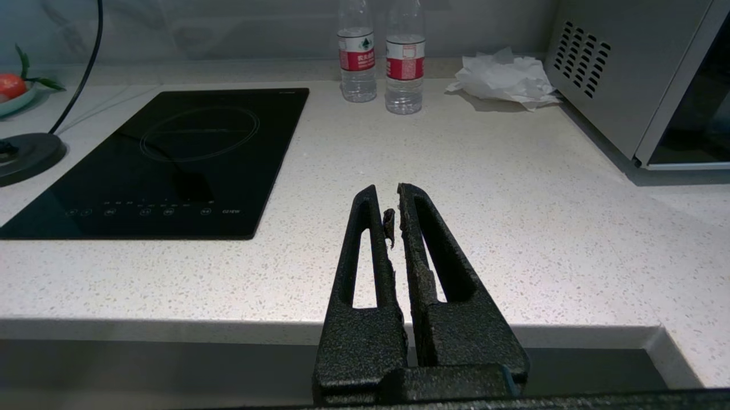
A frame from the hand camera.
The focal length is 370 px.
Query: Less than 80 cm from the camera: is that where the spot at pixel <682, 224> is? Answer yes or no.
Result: Yes
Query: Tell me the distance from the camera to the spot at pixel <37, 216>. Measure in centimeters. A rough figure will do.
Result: 42 cm
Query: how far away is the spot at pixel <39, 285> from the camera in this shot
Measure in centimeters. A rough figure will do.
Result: 35 cm
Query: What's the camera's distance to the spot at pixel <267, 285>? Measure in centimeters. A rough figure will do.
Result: 34 cm
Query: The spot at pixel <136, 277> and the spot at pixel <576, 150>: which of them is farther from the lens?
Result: The spot at pixel <576, 150>
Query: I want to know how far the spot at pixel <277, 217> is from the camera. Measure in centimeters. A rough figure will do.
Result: 41 cm
